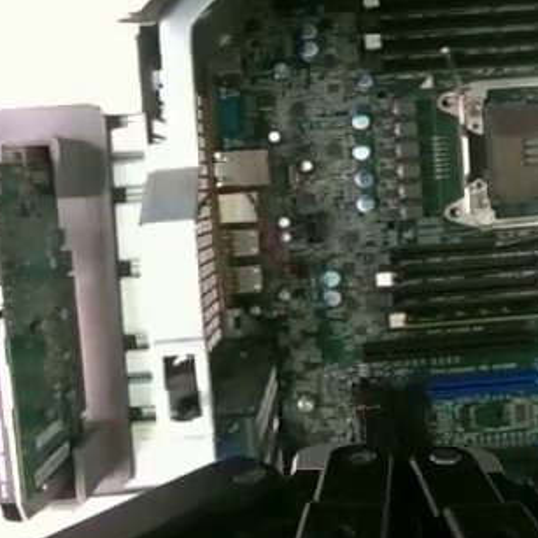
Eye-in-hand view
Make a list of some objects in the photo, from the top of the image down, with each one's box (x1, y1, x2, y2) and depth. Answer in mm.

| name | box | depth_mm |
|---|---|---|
| blue plastic part | [216, 88, 244, 145] | 341 |
| blue plastic part | [216, 438, 244, 459] | 239 |

